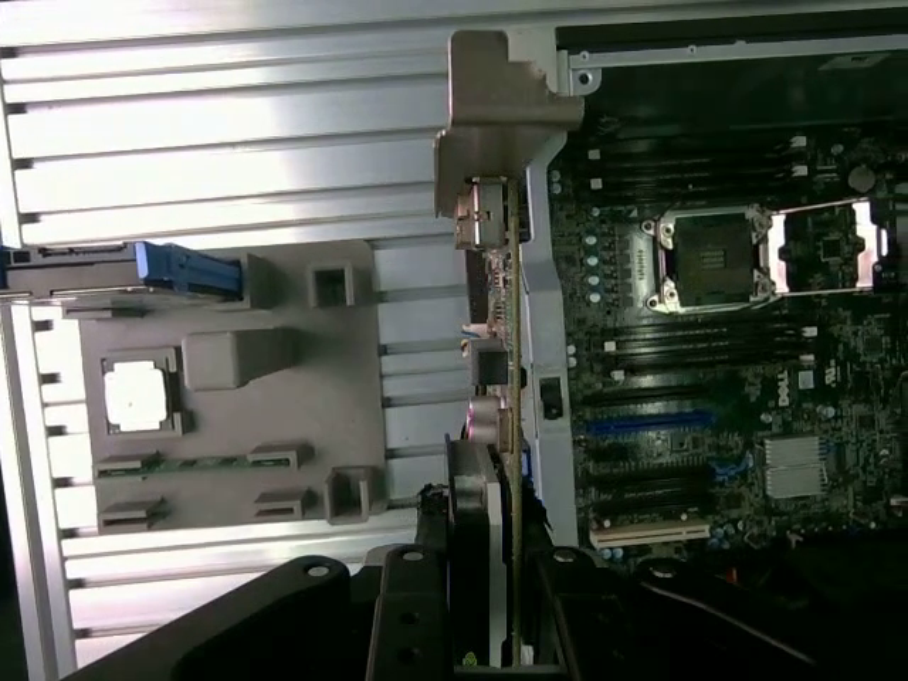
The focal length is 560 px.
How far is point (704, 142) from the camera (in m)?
0.401
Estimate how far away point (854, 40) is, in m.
0.255
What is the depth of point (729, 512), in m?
0.419
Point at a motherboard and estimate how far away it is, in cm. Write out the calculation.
Pixel: (727, 263)
Opposite edges: (727, 132), (727, 549)
Span in the image = 549 - 132 = 417 px
Actual span ≈ 30.6 cm
Depth = focal length × actual span / span in the image = 560 × 30.6 / 417 = 41.1 cm
